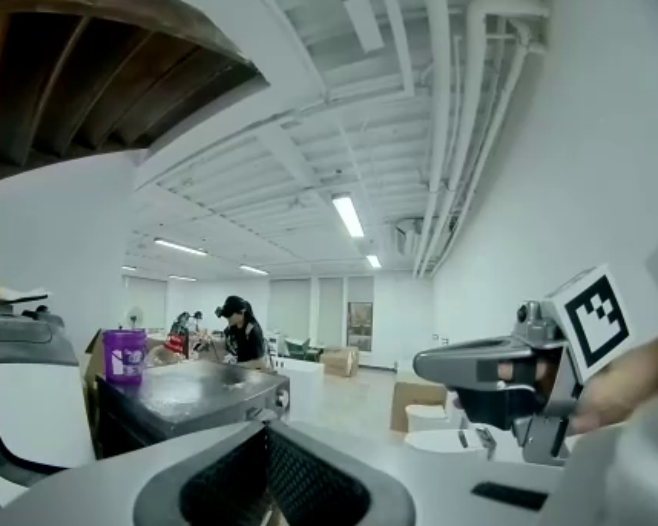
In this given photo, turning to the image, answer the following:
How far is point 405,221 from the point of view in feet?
12.109

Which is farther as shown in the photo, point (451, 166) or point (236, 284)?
point (236, 284)

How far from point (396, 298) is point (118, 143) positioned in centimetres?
542.9

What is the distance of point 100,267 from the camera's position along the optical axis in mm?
1183

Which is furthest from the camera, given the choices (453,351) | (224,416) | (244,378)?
(244,378)

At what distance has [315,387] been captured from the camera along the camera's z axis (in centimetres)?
312.5

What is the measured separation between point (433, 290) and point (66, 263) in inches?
237.12

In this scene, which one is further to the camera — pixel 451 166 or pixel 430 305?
pixel 430 305

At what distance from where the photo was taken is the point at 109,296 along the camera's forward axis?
123.6 centimetres

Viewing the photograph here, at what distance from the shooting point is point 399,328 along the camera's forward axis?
5.192 meters

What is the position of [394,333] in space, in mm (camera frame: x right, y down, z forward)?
(1535, 1537, 5179)

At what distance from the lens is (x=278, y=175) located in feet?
8.300

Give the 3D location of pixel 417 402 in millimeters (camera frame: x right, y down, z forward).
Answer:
(1166, 1616, 2527)

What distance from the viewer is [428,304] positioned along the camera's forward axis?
5.270 m

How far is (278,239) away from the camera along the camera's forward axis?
4.563 m

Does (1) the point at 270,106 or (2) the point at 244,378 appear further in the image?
(1) the point at 270,106

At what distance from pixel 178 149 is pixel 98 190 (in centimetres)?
69.1

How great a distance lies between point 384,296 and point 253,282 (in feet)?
10.168

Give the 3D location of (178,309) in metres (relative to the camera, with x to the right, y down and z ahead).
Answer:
(-3.729, 1.060, 4.902)

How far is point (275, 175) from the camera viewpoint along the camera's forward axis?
2523 mm

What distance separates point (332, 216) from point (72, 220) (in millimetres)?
2756

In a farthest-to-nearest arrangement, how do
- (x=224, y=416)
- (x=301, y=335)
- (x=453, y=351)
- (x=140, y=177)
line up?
(x=301, y=335)
(x=140, y=177)
(x=224, y=416)
(x=453, y=351)

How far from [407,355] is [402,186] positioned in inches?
149.03
